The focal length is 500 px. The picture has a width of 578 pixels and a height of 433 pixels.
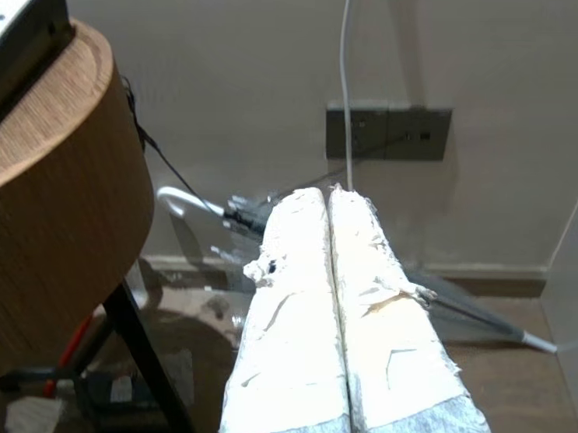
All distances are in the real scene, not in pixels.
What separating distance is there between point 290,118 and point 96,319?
0.548 metres

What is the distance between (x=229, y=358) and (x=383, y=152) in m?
0.455

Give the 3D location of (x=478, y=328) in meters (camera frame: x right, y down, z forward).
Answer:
(0.332, 0.196, 0.873)

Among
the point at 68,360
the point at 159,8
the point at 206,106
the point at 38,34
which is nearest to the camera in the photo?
the point at 38,34

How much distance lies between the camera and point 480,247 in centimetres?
90.2

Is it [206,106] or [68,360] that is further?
[68,360]

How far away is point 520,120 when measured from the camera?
710 millimetres

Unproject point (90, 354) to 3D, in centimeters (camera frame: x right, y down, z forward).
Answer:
(-35.7, 24.9, 88.7)

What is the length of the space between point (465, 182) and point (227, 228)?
403 millimetres

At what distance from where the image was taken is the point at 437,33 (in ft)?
2.077

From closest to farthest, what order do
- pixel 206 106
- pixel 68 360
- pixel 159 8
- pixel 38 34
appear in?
pixel 38 34, pixel 159 8, pixel 206 106, pixel 68 360

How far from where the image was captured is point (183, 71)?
0.700m

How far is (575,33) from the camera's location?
620 millimetres

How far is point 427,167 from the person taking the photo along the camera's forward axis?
78.3cm

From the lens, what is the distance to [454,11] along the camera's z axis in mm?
613

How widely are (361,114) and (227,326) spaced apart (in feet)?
1.552

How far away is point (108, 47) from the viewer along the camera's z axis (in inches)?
18.19

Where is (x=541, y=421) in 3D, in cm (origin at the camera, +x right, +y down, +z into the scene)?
(40.1, 32.5, 78.1)

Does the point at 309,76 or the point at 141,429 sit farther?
the point at 141,429

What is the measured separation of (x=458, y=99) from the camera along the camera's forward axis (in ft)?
2.279

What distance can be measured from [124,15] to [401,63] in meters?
0.364

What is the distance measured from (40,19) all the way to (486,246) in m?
0.764

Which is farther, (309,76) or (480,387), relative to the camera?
(480,387)
